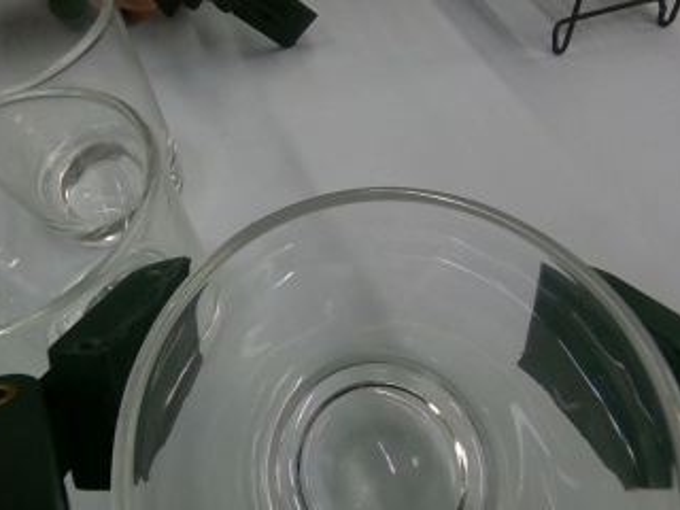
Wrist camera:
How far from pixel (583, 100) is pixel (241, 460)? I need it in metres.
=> 0.219
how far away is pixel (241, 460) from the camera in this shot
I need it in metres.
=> 0.110
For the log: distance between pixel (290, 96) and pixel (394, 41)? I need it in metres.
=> 0.068
